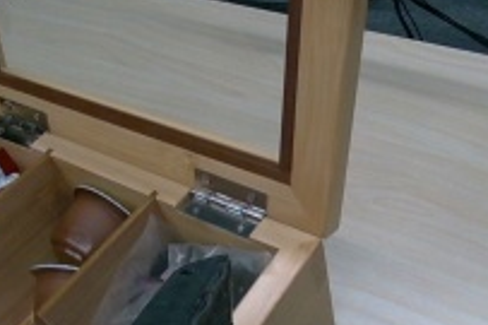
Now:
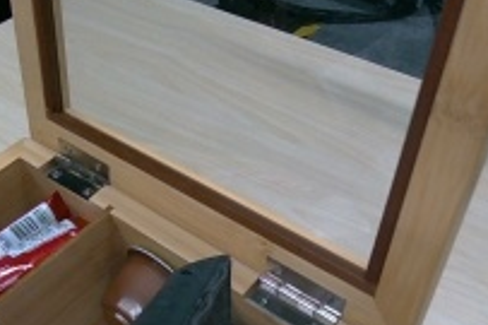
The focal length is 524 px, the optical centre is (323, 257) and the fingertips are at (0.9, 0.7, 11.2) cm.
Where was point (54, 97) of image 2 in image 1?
out of view
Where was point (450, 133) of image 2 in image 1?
[323, 1]
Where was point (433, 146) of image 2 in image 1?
[311, 17]
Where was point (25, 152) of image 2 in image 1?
out of view
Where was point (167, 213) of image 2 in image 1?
[103, 147]
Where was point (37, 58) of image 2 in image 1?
out of view
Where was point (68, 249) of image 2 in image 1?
[12, 191]
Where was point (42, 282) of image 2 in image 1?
out of view
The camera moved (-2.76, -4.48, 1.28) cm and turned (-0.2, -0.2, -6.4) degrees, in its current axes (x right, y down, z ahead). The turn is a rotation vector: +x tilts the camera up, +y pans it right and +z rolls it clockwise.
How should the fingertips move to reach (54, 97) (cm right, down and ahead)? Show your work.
Same point in image 1: out of view, so can't triangulate
Depth by eye ~ 25.8 cm
Right of the camera ~ -13.4 cm
Down from the camera ~ -7.9 cm
Offset = (right, down, depth) - fingertips = (-13.4, -7.9, 25.8) - (0.9, 0.7, 11.2) = (-14.3, -8.6, 14.6) cm
Between the fingers? no
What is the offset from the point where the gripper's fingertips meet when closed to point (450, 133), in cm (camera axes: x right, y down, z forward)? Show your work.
Same point in image 1: (323, 1)
Lens distortion: small
Without the rotation = (323, 1) rotated by (0.2, 0.2, 6.4) degrees = (354, 0)
Parallax in y = 0 - 133 = -133 px
Pixels from centre = 0 - 257 = -257 px
Depth = (focal length * move down - pixels from centre * move ahead) / parallax = (524 * (-4.48) - (-257) * 1.28) / (-133) = (-2347.52 - (-328.96)) / (-133) = -2018.56 / (-133) = 15.2 cm
Right of the camera = (x - centre x) * depth / focal length = (450 - 323) * 15.2 / 524 = 3.7 cm
Down from the camera = (y - centre y) * depth / focal length = (133 - 257) * 15.2 / 524 = -3.6 cm
Offset = (right, down, depth) - fingertips = (3.7, -3.6, 15.2) - (0.9, 0.7, 11.2) = (2.8, -4.3, 4.0) cm
Between the fingers? no
